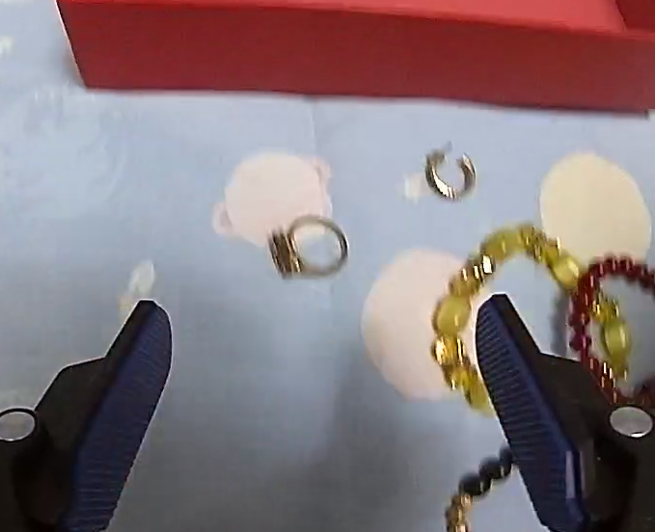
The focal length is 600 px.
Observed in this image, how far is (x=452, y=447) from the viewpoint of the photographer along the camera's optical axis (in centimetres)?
17.9

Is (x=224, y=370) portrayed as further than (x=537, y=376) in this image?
Yes

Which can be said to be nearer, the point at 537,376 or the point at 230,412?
the point at 537,376

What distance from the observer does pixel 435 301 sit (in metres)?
0.19

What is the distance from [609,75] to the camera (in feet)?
0.65

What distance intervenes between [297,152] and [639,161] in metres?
0.14

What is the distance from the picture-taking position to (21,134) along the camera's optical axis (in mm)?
193

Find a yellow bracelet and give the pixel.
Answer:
(466, 289)

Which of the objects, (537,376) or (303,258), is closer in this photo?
(537,376)

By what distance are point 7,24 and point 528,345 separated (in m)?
0.23

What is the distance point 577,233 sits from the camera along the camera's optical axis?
20.9cm

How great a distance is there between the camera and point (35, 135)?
19.3cm

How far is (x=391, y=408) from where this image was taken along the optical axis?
18.1cm

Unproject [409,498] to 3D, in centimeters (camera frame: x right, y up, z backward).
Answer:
(2.5, -7.3, -17.3)

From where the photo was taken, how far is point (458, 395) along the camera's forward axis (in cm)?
18.4

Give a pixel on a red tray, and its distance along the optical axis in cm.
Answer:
(376, 49), 18.1 cm

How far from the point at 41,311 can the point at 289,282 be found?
0.08m

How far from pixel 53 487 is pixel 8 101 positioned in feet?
0.58

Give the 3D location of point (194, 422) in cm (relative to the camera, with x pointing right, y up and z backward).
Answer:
(-4.0, -4.9, -17.4)
